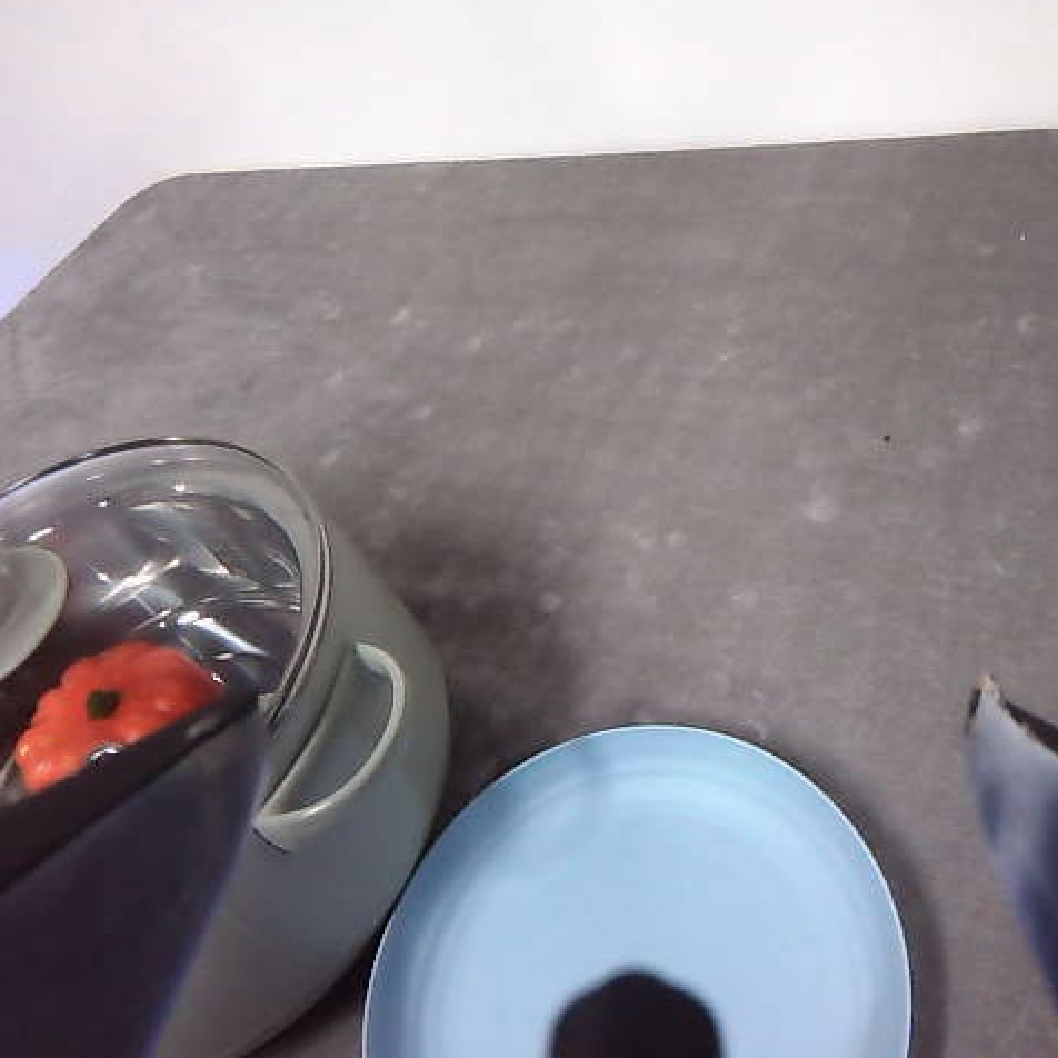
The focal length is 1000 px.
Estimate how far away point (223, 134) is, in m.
0.94
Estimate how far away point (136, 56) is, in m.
0.90
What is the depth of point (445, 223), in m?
0.80
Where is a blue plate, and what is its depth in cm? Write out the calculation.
Pixel: (663, 852)
Edge pixels: (407, 892), (887, 892)
Apparent size = 887 − 407 = 480 px
Actual size ≈ 18.9 cm
Depth = focal length × actual size / apparent size = 1000 × 18.9 / 480 = 39.4 cm
